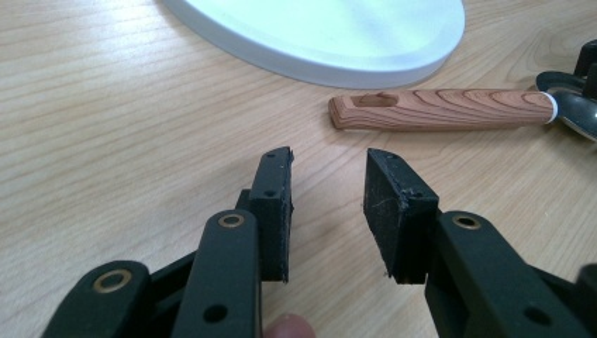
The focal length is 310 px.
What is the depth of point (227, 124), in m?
0.12
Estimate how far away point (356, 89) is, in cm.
15.6
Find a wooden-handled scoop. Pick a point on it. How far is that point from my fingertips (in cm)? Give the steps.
Where the fingertips would meet: pixel (325, 174), depth ≈ 11.2 cm
Wooden-handled scoop: pixel (447, 109), depth ≈ 14.1 cm
Ahead = object depth - fingertip depth = 14.1 - 11.2 = 2.9 cm
Right of the fingertips ≈ 5.9 cm
Down from the fingertips ≈ -3.0 cm
Total distance = √(ahead² + right² + down²) = √(2.9² + 5.9² + (-3.0)²) = 7.2 cm
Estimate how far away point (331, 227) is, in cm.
11.5
